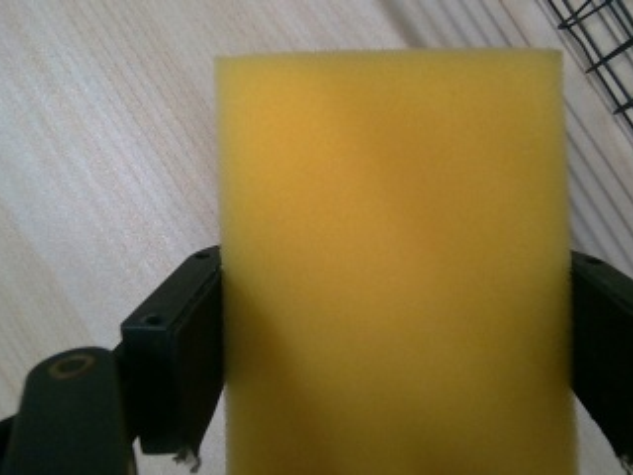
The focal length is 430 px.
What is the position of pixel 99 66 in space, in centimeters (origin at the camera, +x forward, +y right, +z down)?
(11.8, -5.7, -4.5)

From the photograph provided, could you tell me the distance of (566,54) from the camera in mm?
114

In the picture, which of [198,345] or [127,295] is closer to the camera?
[198,345]

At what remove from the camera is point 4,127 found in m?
0.118

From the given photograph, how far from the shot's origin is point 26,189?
0.117 metres

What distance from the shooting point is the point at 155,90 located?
4.61 inches

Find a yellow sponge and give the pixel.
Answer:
(390, 268)

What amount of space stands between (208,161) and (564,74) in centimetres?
10.0

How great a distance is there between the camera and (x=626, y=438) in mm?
65

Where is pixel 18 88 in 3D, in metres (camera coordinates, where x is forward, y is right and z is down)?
(0.118, -0.078, -0.039)

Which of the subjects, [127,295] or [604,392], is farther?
[127,295]

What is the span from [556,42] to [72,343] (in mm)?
153

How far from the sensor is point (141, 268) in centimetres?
11.6

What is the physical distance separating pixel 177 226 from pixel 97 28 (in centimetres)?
5.7

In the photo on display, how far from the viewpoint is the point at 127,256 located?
4.57 inches

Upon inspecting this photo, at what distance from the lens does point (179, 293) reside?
0.248 feet

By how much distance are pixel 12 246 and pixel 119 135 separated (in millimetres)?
40
